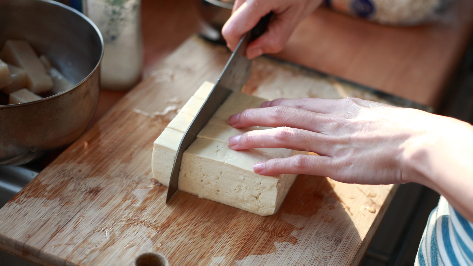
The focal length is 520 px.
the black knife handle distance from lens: 52.4 cm
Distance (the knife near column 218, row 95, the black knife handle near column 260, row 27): 9.3 cm
